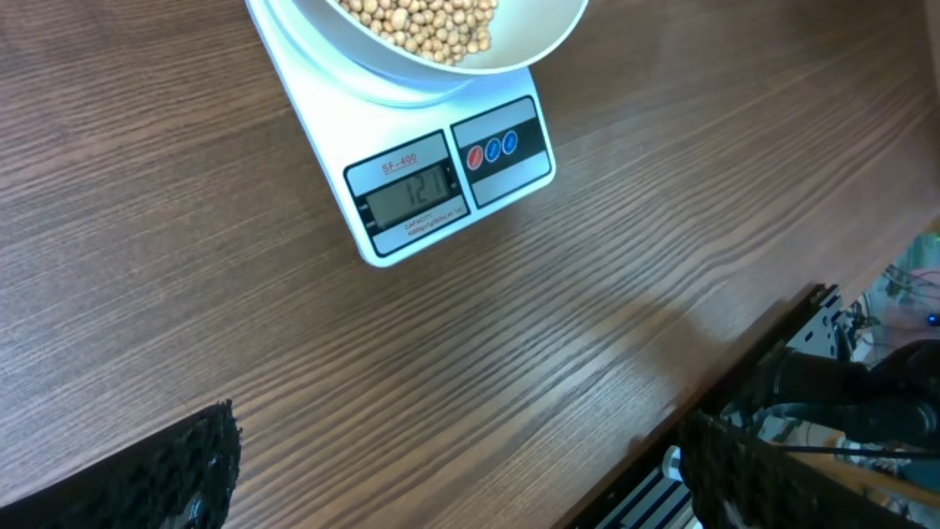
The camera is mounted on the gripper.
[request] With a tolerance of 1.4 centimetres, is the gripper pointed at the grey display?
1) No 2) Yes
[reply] 1
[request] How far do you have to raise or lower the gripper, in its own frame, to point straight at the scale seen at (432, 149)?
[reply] up: 1.0 centimetres
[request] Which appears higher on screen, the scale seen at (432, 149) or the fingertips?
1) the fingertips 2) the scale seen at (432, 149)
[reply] 2
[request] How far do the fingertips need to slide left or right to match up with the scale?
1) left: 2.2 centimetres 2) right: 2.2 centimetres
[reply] 1
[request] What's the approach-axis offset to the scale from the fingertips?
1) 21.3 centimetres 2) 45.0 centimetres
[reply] 1
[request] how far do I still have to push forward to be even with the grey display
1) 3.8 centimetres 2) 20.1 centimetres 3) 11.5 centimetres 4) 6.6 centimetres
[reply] 2
